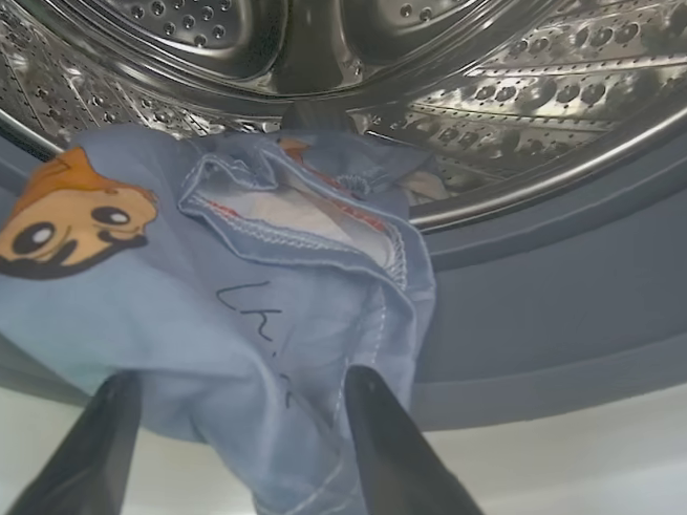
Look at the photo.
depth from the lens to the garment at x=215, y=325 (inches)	3.9
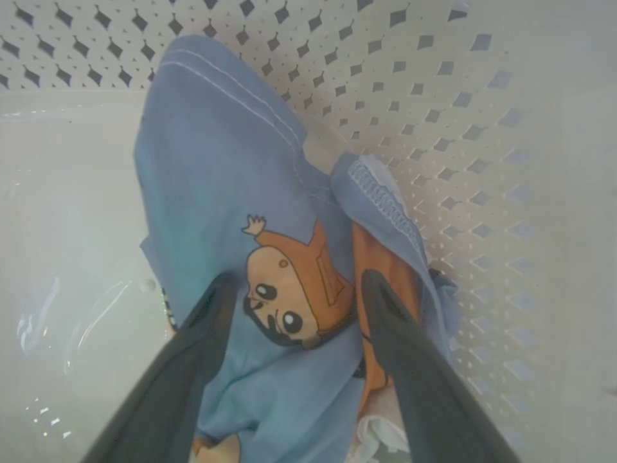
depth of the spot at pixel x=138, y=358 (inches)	6.5
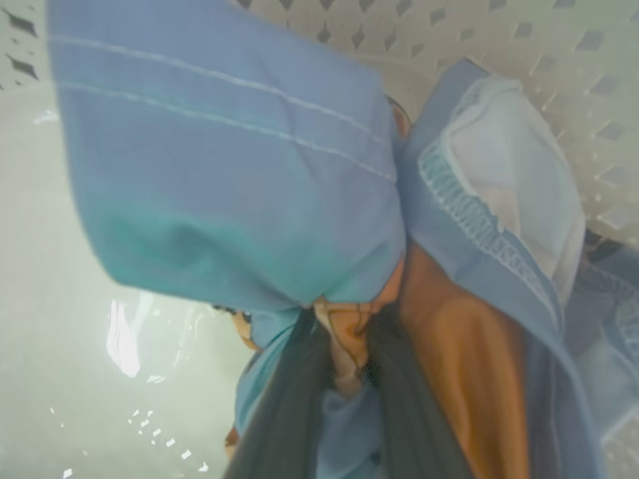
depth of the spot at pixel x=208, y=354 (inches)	6.4
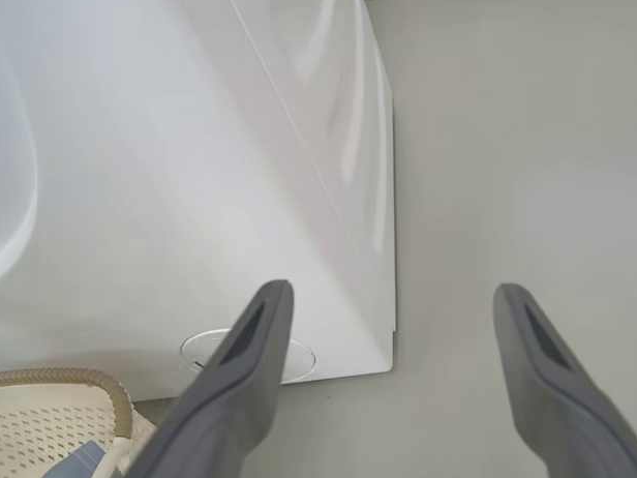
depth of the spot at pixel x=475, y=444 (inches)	15.3
